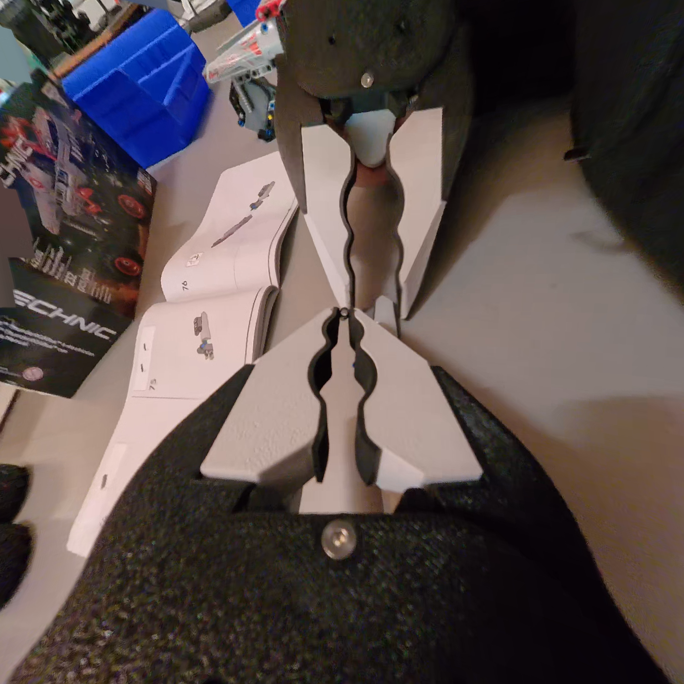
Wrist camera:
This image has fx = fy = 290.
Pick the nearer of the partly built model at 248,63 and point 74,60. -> I'd say the partly built model at 248,63.
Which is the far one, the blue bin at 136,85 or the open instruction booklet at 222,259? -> Probably the blue bin.
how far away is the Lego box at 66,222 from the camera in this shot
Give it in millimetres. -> I'd estimate 262 millimetres.
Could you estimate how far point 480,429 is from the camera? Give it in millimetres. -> The camera is 75 millimetres from point 480,429.
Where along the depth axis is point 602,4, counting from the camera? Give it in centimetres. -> Depth: 11.9 centimetres.
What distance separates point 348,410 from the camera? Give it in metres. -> It's about 0.165 metres away.
